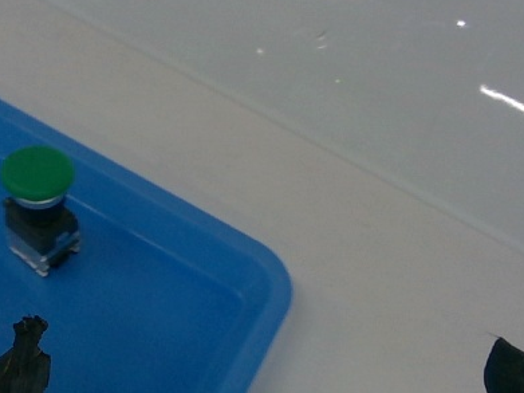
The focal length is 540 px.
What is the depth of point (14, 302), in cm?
30.9
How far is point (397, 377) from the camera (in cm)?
33.7
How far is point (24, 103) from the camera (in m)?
0.417
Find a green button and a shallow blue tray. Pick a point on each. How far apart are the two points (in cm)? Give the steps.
Green button: at (38, 173), depth ≈ 27.6 cm
Shallow blue tray: at (165, 314), depth ≈ 32.7 cm
Offset across the image ≈ 10.0 cm
Depth offset = 32.7 - 27.6 = 5.1 cm
Total distance = √(offset across the image² + depth offset²) = √(10.0² + 5.1²) = 11.2 cm
